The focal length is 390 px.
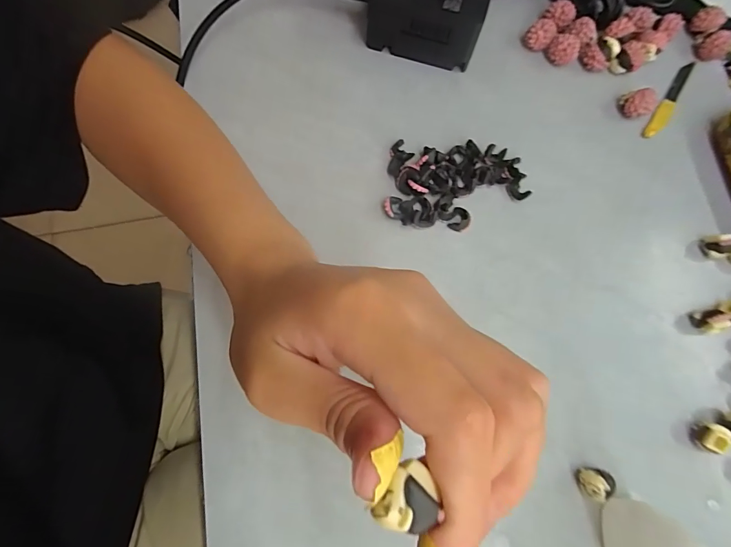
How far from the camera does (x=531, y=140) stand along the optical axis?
27.6cm

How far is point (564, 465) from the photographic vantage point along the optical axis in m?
0.224

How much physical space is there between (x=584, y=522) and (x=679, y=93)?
0.983ft

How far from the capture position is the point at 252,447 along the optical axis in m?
0.221

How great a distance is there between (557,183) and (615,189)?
0.041m

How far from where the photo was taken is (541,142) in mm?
275

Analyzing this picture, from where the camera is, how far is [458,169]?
0.262 meters

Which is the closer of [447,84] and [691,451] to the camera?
[691,451]

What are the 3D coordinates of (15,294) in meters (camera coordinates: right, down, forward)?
(-0.217, 0.013, 0.242)

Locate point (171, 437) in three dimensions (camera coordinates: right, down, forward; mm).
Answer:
(-181, 153, 366)

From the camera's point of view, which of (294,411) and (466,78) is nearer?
(294,411)

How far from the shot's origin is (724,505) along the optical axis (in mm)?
219

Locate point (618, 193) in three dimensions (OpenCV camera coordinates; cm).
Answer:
(17.1, -5.4, 26.4)

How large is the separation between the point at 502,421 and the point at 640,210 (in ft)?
0.786

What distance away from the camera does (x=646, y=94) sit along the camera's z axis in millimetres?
270

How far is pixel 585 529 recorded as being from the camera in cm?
21.5

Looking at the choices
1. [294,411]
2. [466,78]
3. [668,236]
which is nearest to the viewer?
[294,411]

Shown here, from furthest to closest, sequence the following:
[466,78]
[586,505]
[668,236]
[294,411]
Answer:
1. [466,78]
2. [668,236]
3. [586,505]
4. [294,411]

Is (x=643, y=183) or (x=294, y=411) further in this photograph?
(x=643, y=183)

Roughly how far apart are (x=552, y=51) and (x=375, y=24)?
0.131 meters

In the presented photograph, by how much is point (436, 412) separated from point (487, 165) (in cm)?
21.3

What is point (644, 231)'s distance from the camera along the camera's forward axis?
25.9 cm

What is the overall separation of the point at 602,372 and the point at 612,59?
0.731ft
